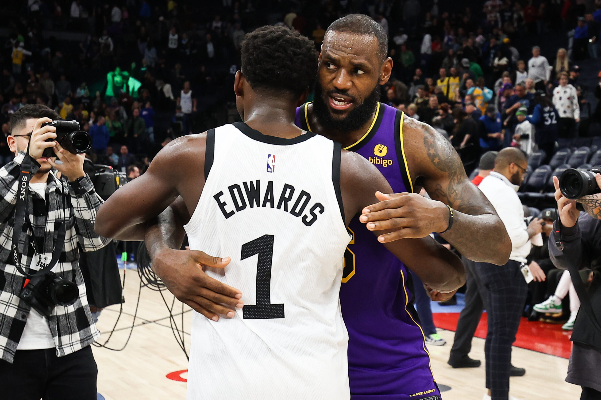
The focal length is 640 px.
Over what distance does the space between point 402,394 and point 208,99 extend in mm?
17600

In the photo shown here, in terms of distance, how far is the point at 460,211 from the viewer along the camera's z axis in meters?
2.04

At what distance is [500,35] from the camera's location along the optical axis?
50.2 ft

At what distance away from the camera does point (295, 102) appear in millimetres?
1858

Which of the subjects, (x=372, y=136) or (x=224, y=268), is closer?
(x=224, y=268)

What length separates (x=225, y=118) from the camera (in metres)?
18.2

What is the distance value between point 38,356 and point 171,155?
1535mm

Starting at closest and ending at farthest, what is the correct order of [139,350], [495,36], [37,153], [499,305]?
[37,153], [499,305], [139,350], [495,36]

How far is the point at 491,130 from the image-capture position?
11125 mm

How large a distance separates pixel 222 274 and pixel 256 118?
0.44 metres

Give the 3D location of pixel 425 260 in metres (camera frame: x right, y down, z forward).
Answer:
(0.37, 0.18, 1.87)

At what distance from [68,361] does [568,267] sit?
2434 mm

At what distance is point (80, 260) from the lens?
4.30m

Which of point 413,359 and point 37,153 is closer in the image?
point 413,359

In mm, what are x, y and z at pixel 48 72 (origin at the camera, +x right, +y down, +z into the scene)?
(-7486, -3815, 19031)

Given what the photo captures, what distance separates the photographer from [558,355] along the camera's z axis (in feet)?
20.4

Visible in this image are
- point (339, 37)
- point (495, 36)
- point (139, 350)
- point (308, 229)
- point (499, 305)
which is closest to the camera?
point (308, 229)

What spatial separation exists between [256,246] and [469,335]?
466 cm

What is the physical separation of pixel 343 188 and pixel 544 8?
15.6 meters

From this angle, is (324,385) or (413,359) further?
(413,359)

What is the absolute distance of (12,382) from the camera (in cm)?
272

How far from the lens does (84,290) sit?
3.11 metres

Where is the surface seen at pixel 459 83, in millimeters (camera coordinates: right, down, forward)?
(3388, -2477, 13602)
